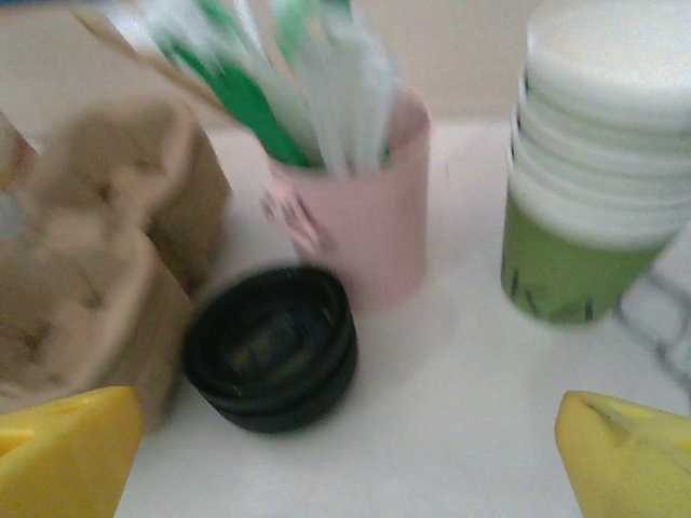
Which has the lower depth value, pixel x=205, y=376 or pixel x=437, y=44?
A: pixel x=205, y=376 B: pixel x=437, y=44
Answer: A: pixel x=205, y=376
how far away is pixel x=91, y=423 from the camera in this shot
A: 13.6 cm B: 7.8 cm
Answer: B: 7.8 cm
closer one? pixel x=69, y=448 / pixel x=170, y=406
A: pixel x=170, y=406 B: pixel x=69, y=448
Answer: B: pixel x=69, y=448
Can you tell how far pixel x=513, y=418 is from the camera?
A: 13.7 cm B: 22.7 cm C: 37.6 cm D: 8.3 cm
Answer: B: 22.7 cm
